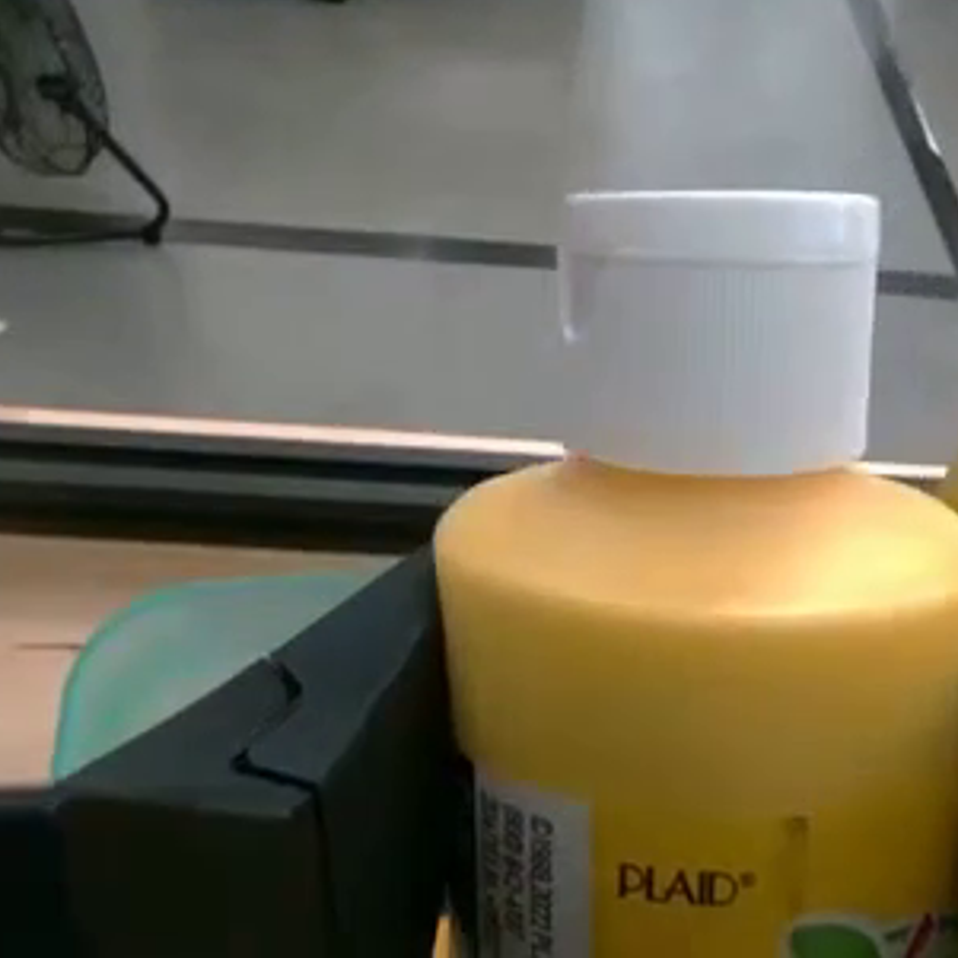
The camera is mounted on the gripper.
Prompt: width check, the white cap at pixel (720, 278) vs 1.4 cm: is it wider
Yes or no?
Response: yes

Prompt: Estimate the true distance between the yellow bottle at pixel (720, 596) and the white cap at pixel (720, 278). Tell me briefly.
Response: I'd say 2.4 cm.

